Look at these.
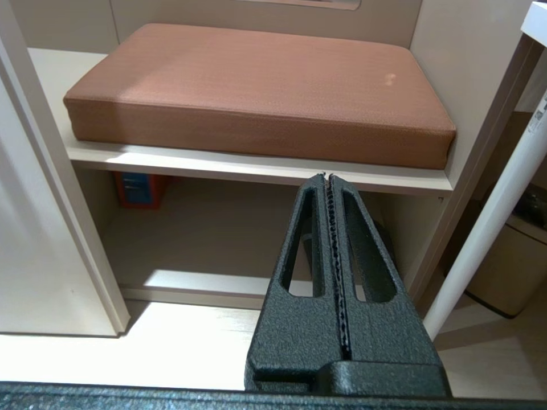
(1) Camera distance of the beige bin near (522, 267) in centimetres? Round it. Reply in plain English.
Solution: Its depth is about 82 cm.
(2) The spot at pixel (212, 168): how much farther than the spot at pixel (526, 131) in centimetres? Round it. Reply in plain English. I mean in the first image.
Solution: The spot at pixel (212, 168) sits 17 cm further back.
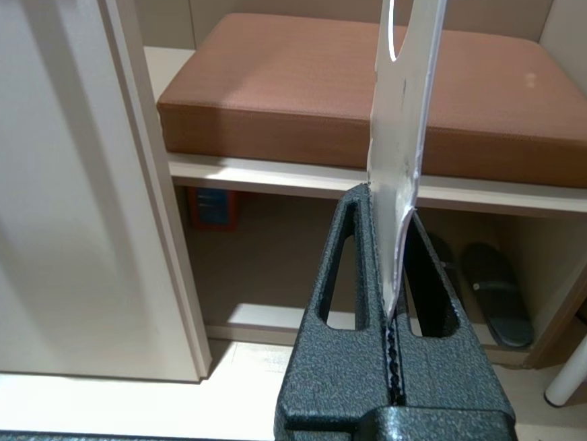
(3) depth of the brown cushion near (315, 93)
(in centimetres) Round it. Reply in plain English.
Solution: Its depth is about 67 cm.
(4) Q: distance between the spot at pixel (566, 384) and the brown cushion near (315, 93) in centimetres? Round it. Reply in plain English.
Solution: 70 cm or so.
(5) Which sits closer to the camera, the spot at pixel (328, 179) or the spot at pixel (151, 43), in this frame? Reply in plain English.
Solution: Looks like the spot at pixel (328, 179).
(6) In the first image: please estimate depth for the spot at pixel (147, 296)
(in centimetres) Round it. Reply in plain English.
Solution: It's about 92 cm away.
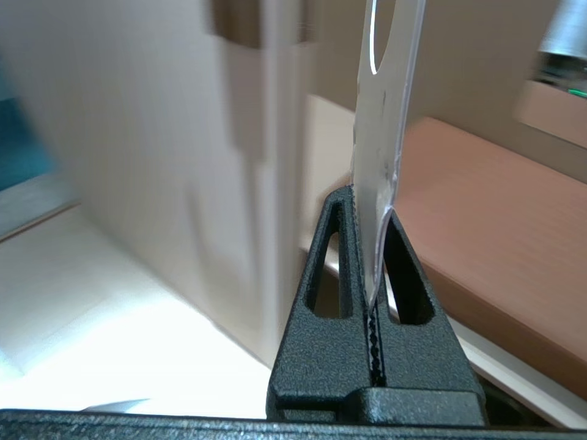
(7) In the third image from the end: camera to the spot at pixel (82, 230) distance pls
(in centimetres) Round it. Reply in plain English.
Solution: The camera is 65 cm from the spot at pixel (82, 230).
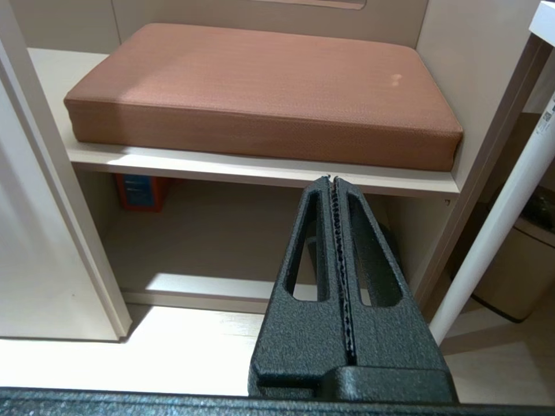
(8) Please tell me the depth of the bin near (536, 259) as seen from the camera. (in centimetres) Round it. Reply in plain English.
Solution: About 80 cm.
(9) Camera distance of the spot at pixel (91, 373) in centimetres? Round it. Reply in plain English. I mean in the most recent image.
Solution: Looks like 81 cm.
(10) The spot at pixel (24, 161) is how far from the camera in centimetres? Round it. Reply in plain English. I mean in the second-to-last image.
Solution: Its depth is about 148 cm.
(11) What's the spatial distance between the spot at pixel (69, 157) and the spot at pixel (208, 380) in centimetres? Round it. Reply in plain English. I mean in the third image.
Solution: They're about 74 cm apart.
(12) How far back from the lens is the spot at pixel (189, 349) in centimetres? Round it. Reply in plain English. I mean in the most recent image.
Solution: The camera is 85 cm from the spot at pixel (189, 349).
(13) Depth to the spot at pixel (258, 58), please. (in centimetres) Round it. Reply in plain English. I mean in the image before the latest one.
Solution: Estimated at 46 cm.
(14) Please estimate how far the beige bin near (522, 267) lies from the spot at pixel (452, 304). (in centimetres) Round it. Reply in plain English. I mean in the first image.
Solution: They're about 26 cm apart.
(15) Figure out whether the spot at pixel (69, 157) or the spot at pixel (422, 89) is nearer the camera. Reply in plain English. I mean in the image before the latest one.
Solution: the spot at pixel (422, 89)
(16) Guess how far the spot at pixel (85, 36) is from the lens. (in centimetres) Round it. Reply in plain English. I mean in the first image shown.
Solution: Close to 101 cm.
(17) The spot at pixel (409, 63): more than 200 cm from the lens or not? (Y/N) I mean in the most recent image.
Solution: N
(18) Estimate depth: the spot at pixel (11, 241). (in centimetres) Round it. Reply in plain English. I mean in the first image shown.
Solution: I'd estimate 66 cm.
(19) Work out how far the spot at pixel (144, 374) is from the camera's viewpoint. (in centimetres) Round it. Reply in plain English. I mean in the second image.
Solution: Close to 85 cm.
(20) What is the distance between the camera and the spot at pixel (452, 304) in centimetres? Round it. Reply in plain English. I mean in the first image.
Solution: Close to 71 cm.
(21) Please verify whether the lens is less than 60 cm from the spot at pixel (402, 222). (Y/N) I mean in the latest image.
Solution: N
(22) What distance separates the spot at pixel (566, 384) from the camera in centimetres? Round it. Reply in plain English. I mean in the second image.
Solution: Roughly 76 cm from the viewpoint.
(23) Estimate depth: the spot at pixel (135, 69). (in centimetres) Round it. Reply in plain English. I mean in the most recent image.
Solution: 72 cm from the camera.
